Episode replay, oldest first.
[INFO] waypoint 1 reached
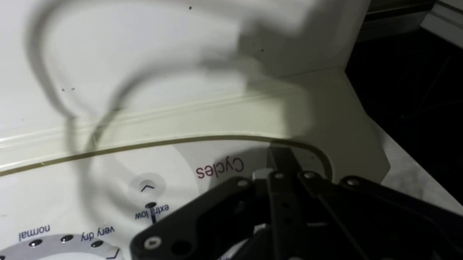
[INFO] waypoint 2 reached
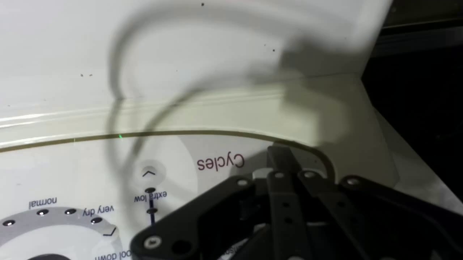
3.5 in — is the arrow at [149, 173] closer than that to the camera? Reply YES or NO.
NO
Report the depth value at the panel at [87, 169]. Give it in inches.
6.4
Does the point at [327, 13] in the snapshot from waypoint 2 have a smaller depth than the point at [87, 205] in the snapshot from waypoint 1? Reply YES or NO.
NO
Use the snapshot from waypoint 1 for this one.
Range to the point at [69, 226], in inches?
5.7
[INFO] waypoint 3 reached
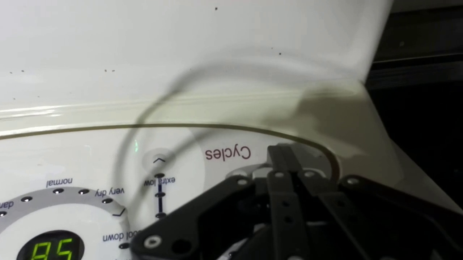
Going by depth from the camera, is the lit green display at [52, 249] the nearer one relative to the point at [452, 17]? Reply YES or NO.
YES
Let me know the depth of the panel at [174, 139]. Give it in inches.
7.2
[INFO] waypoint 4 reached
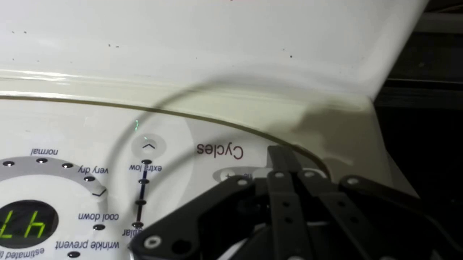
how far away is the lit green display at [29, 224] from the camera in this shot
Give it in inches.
5.7
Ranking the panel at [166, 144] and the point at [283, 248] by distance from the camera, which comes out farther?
panel at [166, 144]
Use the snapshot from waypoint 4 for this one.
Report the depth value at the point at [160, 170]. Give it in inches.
6.5
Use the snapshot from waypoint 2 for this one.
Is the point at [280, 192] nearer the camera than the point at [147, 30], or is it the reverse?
point at [280, 192]
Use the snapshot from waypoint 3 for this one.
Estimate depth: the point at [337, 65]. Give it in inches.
8.3
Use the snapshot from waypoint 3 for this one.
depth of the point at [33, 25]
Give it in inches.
6.4
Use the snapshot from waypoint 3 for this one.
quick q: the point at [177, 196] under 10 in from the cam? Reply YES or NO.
YES
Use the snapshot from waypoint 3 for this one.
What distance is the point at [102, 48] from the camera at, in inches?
7.0
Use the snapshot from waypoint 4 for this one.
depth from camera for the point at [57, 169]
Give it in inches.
6.2
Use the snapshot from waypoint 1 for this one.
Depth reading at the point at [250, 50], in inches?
7.0
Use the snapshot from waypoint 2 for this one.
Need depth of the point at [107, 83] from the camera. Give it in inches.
6.9
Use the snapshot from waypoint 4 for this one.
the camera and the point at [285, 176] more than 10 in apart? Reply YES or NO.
NO
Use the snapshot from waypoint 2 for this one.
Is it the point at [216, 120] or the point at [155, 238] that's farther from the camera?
point at [216, 120]
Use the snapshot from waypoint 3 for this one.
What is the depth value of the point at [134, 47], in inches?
7.1
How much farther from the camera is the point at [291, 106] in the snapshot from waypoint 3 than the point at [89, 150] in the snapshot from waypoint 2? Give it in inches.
1.5
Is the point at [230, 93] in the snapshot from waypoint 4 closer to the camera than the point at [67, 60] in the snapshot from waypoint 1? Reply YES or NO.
NO
